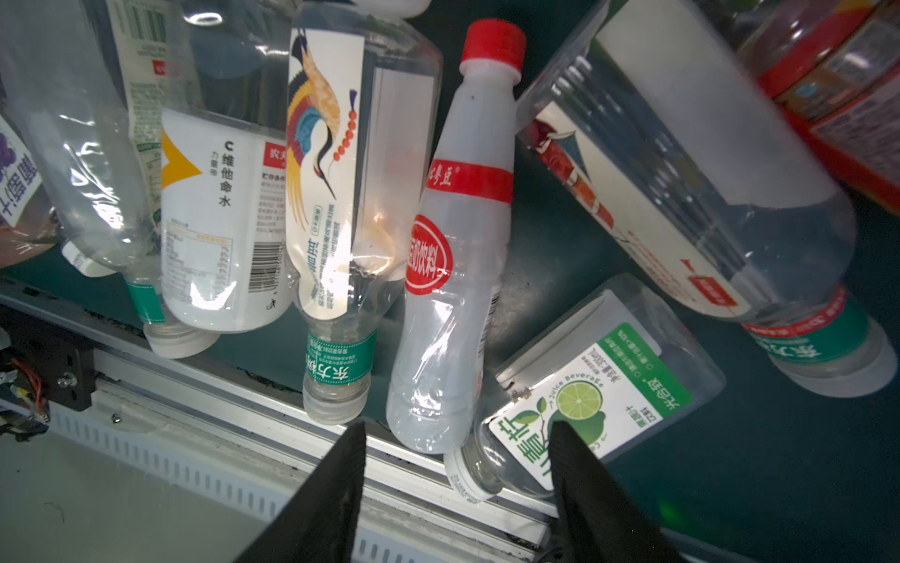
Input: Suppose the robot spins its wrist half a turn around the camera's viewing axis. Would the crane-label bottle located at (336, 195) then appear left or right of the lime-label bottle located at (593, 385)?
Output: right
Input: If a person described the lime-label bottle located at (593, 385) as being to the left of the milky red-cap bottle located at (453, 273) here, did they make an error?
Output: yes
